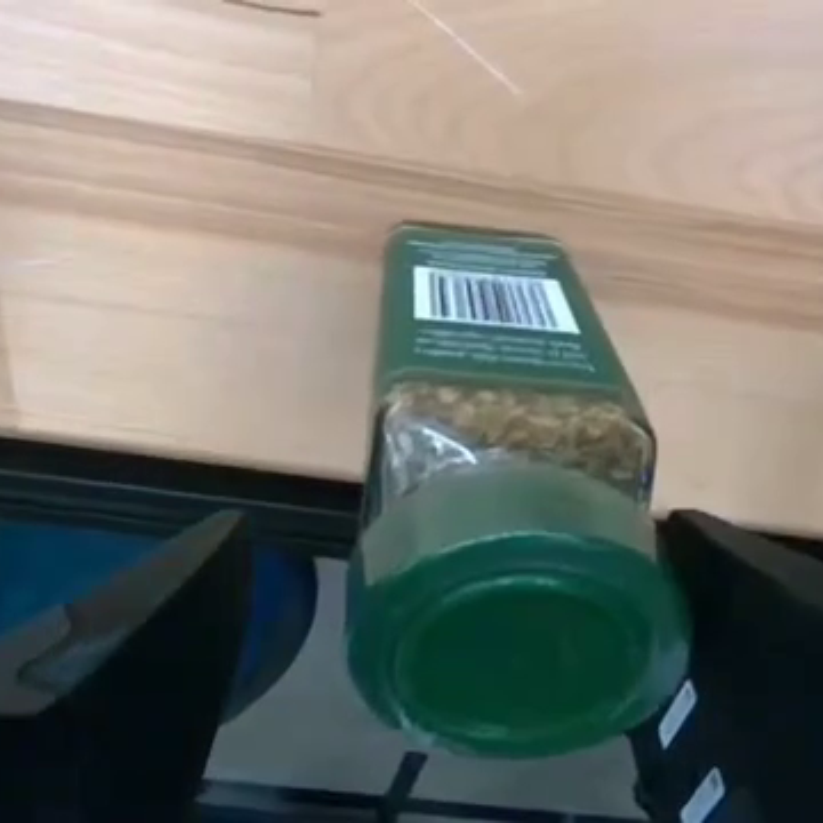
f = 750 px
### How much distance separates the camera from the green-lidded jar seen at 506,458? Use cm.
10.6 centimeters

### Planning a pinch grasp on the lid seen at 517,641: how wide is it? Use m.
0.041 meters

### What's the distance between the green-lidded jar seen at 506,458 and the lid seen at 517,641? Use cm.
2.6 centimeters

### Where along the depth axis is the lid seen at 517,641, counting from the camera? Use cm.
9.3 centimeters

